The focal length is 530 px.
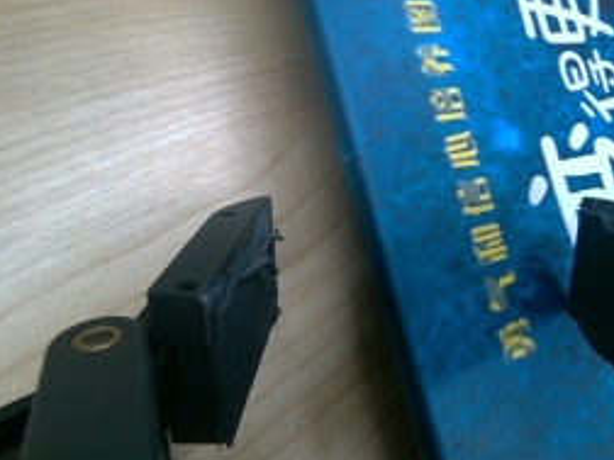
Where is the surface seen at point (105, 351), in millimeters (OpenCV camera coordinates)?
(-24, 15, 66)

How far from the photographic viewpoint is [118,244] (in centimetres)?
10.5

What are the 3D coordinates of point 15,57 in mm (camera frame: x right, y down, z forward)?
(-54, -32, 106)

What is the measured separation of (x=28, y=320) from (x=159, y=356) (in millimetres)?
42

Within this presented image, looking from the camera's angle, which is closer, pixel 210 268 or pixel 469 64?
pixel 210 268

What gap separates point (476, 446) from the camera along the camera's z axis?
8.3cm

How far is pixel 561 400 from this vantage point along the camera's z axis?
0.287 feet

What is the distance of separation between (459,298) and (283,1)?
0.273 ft

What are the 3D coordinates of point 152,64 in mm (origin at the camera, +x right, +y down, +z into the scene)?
(-31, -34, 114)

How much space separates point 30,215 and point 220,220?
39 mm

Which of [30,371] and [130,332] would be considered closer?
[130,332]

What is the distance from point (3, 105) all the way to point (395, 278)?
0.256 ft

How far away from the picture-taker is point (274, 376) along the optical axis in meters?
0.109

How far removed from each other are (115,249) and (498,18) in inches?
3.38

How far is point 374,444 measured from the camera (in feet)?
0.370

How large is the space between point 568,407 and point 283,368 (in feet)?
0.181

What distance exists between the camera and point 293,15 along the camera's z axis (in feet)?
0.418

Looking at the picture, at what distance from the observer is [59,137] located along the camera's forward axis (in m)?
0.105

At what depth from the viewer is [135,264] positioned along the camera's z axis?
0.105 metres

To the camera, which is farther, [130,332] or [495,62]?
[495,62]

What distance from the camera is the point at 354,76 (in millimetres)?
91
